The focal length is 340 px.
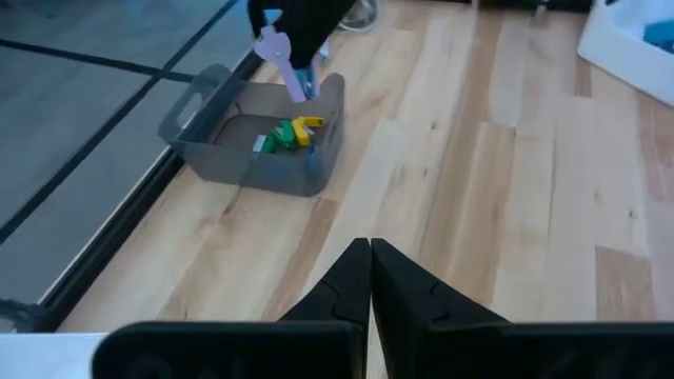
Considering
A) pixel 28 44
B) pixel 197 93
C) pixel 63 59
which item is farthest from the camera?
pixel 28 44

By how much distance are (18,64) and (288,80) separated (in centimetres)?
309.4

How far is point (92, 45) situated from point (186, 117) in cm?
264.3

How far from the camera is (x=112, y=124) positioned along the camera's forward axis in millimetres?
1853

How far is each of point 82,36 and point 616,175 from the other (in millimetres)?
3213

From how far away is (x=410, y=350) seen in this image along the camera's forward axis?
6.7 centimetres

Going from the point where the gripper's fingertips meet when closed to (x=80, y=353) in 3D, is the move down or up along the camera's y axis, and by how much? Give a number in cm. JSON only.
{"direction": "down", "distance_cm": 10.3}

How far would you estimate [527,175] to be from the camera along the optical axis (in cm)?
39.5

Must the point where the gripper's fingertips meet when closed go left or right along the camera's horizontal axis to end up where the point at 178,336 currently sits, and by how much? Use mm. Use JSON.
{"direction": "left", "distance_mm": 27}

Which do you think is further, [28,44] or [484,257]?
[28,44]

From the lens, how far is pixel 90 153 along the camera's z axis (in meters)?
1.737

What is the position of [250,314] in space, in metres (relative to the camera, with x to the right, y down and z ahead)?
(-0.088, 0.120, 0.336)

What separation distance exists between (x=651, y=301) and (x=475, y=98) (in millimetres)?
301

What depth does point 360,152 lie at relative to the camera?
441 mm

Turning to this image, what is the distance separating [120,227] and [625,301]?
1.722ft

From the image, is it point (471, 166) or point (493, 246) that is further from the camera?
point (471, 166)

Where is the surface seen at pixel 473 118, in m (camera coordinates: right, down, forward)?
(0.180, -0.100, 0.456)

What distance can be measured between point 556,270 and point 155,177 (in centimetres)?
46.6

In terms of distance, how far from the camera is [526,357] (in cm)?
3.6

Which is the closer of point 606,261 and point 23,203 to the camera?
point 606,261

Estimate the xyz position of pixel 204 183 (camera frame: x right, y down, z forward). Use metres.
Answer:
(-0.172, -0.012, 0.437)

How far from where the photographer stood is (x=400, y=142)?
443mm

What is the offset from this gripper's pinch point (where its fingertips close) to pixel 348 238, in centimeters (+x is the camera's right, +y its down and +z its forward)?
(0.0, 3.1, 26.2)

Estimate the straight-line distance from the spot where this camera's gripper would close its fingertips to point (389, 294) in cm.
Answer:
3.0

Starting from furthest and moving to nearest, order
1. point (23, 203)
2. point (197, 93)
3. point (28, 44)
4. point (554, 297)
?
point (28, 44)
point (23, 203)
point (197, 93)
point (554, 297)

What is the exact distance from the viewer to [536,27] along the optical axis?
55.5cm

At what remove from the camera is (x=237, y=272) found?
363 millimetres
